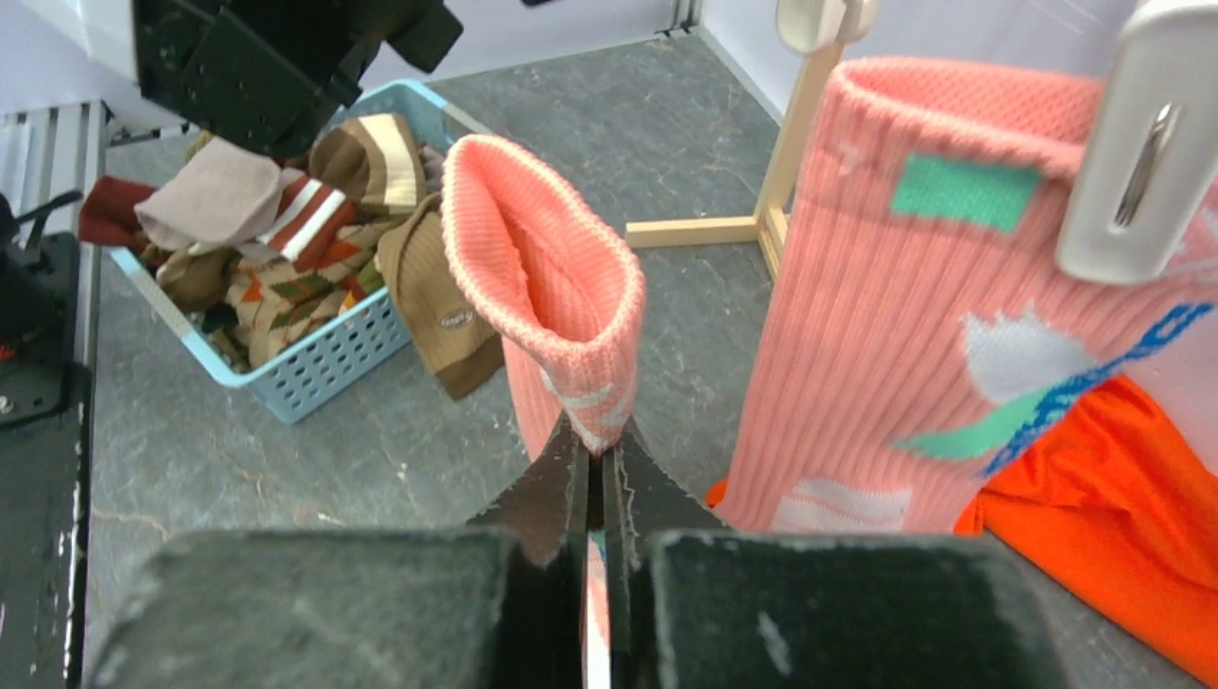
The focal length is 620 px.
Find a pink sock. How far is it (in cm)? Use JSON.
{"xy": [547, 273], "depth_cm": 13.6}
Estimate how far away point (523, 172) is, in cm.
13.1
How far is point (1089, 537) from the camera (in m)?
0.45
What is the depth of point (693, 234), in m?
0.59
